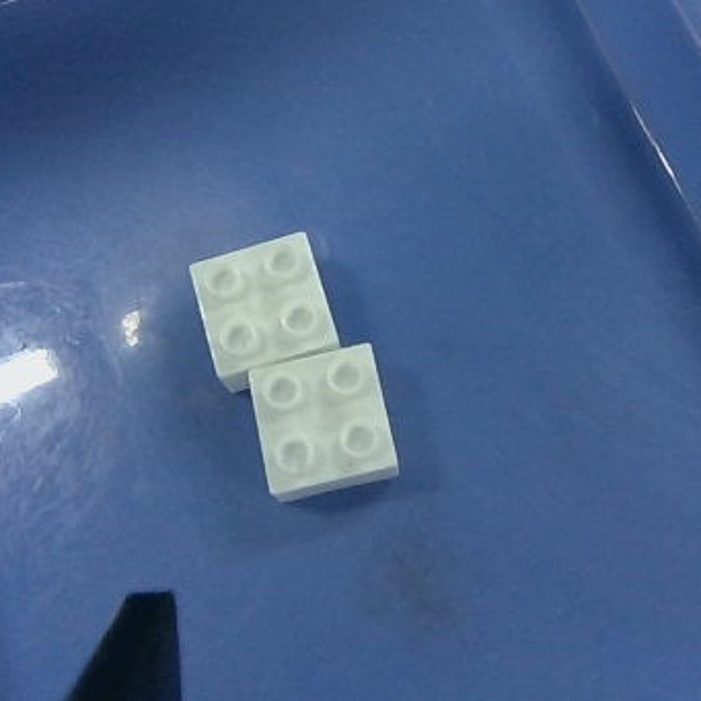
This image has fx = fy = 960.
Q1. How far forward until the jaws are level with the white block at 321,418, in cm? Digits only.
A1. 9.7

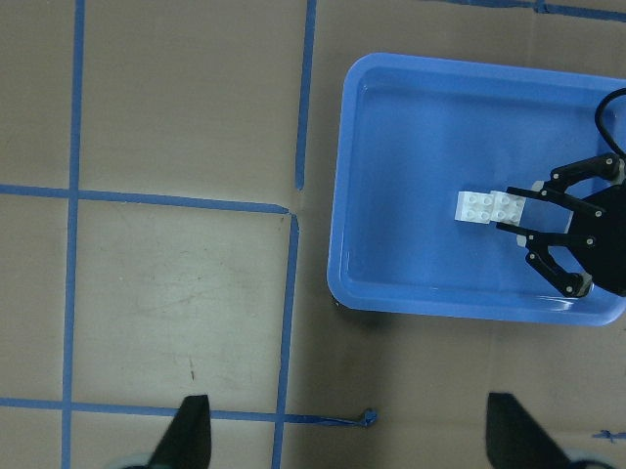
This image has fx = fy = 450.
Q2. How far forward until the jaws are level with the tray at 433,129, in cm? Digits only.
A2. 35.8

